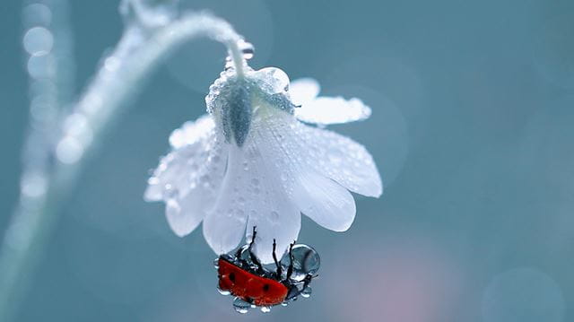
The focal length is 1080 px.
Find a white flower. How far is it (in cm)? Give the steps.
Pixel: (264, 164)
Edge pixels: (145, 191), (362, 146)
Size in pixels = sqrt((362 - 145)**2 + (191 - 146)**2) = 222 px
Real size ~ 1.6 cm
Distance = focal length * real size / size in pixels = 1080 * 1.6 / 222 = 7.8 cm
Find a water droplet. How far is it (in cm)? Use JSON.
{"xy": [303, 261], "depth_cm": 7.6}
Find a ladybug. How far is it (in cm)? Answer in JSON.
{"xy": [265, 279], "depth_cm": 7.8}
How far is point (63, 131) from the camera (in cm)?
8.9
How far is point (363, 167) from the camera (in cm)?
7.9
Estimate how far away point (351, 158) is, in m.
0.080
